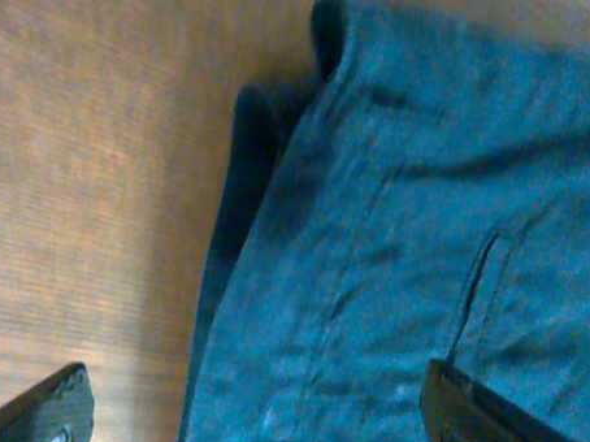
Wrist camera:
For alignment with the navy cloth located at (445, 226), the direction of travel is right.
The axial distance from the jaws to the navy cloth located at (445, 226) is 9.6 centimetres.
